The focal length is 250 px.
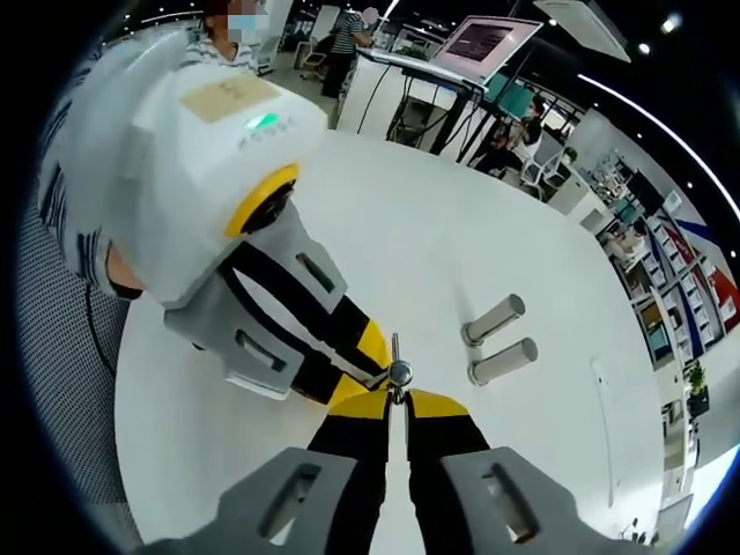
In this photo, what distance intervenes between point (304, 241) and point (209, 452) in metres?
0.150

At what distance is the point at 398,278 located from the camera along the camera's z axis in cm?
22.9

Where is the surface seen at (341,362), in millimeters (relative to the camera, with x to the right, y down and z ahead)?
(-31, 57, 168)

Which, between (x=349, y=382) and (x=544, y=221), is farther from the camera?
(x=544, y=221)

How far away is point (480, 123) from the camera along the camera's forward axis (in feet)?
4.315

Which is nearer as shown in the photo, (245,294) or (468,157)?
(245,294)

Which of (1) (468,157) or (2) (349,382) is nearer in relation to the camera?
(2) (349,382)

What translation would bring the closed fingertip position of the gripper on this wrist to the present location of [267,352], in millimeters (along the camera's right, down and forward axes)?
(-55, -32, -30)

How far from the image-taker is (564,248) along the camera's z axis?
0.451m

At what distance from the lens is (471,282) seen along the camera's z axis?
261 millimetres

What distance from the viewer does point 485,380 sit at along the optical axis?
0.615 feet

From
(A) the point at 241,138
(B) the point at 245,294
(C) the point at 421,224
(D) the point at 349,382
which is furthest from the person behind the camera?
(C) the point at 421,224

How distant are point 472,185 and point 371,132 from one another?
155.2 cm

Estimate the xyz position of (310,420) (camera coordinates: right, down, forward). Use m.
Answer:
(-0.049, 0.090, 0.138)

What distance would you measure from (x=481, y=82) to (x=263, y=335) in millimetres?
562

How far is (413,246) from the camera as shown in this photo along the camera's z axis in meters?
0.260

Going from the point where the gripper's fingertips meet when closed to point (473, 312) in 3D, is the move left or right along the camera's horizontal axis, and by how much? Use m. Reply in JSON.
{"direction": "right", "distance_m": 0.087}

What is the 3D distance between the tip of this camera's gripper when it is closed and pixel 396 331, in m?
0.075

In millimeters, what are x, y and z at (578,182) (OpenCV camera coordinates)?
(2480, -1290, 2192)

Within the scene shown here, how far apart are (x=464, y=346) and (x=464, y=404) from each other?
0.054m

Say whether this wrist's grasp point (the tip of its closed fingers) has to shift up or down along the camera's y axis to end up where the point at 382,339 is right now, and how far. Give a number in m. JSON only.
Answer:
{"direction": "up", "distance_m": 0.028}

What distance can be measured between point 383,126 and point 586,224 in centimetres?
309.7

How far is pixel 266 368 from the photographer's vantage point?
0.092 m

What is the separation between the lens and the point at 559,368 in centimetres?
23.8

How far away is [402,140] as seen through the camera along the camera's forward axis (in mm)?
2087

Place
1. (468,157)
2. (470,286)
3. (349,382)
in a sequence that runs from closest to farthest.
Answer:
(349,382) → (470,286) → (468,157)

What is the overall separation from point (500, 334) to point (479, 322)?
0.051m
